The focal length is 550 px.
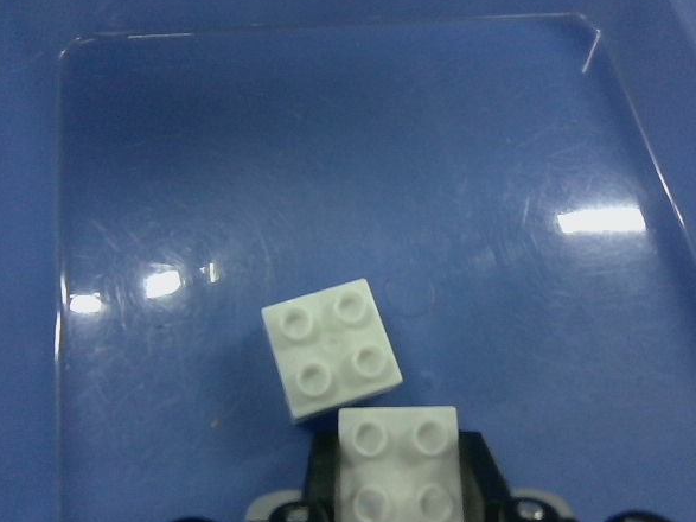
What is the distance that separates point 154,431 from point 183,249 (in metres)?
0.057

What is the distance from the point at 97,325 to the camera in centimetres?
16.8

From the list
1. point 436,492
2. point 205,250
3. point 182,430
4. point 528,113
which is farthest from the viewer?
point 528,113

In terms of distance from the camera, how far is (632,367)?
180mm

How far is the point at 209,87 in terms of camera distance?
0.205m

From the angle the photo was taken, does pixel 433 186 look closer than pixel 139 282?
No

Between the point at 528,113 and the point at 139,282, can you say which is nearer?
the point at 139,282

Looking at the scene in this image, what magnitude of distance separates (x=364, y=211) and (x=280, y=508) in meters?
0.105

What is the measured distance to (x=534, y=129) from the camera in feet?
0.698

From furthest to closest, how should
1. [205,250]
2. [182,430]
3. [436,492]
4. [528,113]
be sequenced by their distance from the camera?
[528,113], [205,250], [182,430], [436,492]

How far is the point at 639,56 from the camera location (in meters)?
0.220

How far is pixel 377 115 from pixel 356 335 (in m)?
0.093

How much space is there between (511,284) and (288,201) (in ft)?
0.267

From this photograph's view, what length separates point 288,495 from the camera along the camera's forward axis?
148 mm

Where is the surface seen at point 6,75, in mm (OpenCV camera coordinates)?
(-108, -59, 177)

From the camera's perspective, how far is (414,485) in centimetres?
13.9

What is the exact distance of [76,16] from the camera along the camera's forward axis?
0.658 feet

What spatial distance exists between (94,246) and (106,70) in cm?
7.0

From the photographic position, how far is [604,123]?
217mm

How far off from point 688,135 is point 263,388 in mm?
177

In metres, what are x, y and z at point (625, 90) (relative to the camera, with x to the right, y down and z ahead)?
(0.113, -0.070, 0.224)

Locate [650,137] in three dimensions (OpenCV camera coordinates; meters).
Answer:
(0.119, -0.049, 0.215)

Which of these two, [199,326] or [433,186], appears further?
[433,186]
